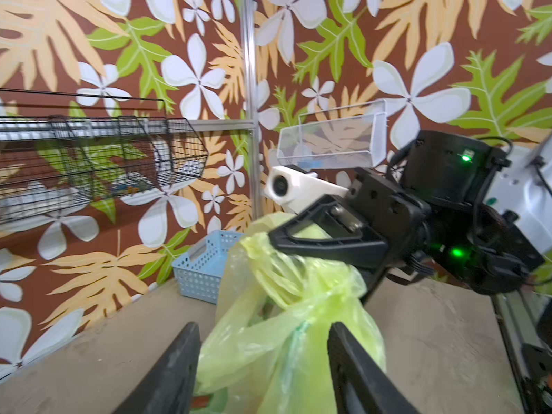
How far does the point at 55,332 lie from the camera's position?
45.6 centimetres

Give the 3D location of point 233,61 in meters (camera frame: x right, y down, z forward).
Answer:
(-0.144, -0.458, 0.767)

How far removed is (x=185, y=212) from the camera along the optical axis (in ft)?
2.252

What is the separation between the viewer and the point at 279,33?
738 millimetres

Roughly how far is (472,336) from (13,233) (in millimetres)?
858

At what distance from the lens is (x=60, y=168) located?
42.6 centimetres

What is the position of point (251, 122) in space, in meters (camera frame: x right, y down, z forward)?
(-0.094, -0.290, 0.847)

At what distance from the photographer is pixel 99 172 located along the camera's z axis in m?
0.481

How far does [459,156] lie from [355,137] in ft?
1.736

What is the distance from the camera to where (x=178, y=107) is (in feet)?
2.025

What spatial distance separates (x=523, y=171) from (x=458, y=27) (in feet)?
1.601

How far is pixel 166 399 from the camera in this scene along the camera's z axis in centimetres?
6.4

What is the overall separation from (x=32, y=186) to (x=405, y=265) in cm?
58.2

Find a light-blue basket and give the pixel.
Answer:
(204, 265)

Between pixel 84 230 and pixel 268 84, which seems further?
pixel 268 84

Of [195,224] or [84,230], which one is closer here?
[84,230]

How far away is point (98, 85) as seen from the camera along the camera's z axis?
0.456m

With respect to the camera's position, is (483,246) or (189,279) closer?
(483,246)
